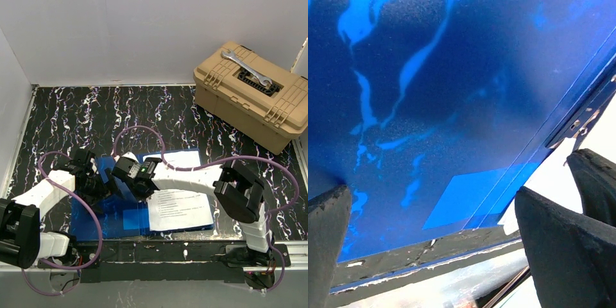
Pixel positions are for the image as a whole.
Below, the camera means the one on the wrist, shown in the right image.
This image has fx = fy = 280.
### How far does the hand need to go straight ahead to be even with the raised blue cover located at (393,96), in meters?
0.011 m.

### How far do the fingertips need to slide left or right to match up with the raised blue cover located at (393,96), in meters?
Left 0.015 m.

